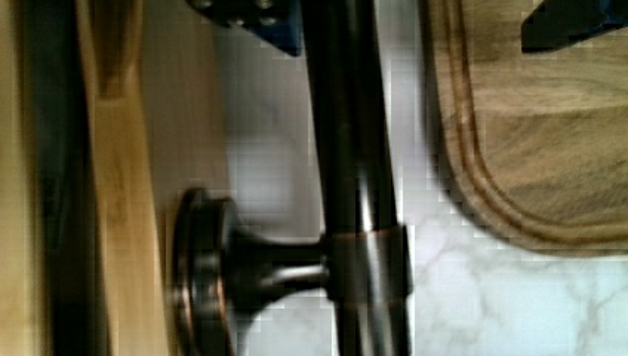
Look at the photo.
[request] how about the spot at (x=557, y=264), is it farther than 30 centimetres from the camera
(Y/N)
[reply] N
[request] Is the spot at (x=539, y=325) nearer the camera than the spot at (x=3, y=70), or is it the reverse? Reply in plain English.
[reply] That would be the spot at (x=3, y=70).
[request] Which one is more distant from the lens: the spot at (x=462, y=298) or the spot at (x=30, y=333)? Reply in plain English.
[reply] The spot at (x=462, y=298) is more distant.
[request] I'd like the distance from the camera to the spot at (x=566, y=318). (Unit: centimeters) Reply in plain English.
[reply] It's about 21.6 centimetres away.
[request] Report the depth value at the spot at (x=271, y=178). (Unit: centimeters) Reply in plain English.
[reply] It's 21.5 centimetres away.
